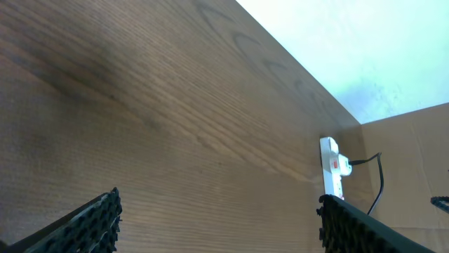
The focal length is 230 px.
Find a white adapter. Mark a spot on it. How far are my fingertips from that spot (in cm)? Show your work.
Where the fingertips would meet: at (223, 207), depth: about 9.5 cm
White adapter: at (337, 168), depth: about 57.8 cm
Ahead = object depth - fingertip depth = 57.8 - 9.5 = 48.3 cm
Right of the fingertips: about 28.5 cm
Down from the fingertips: about 7.1 cm
Total distance = sqrt(ahead^2 + right^2 + down^2) = sqrt(48.3^2 + 28.5^2 + 7.1^2) = 56.5 cm
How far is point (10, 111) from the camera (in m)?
0.189
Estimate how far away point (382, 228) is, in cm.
6.5
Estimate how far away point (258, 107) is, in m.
0.462
